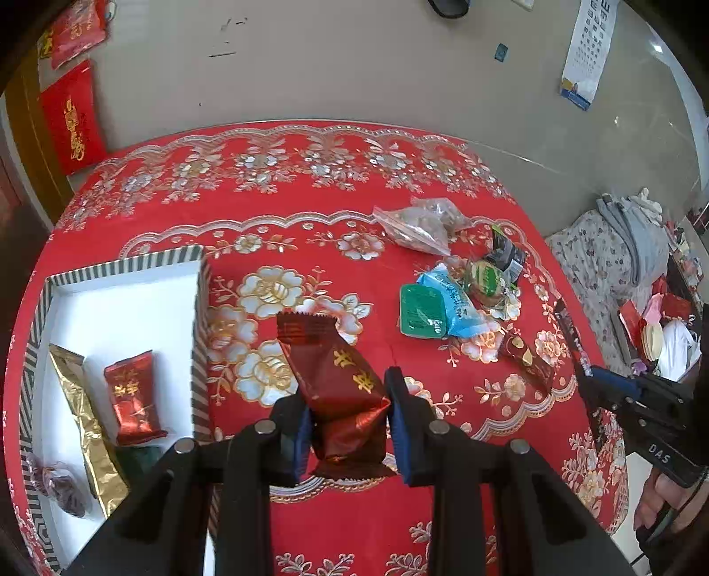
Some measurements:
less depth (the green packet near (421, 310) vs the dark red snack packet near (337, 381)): dark red snack packet
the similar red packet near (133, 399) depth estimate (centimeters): 14.5
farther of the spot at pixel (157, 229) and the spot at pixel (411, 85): spot at pixel (411, 85)
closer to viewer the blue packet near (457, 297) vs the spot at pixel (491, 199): blue packet near (457, 297)
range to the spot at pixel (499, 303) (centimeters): 26.5
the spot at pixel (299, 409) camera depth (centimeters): 8.8
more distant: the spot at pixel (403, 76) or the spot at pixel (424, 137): spot at pixel (424, 137)
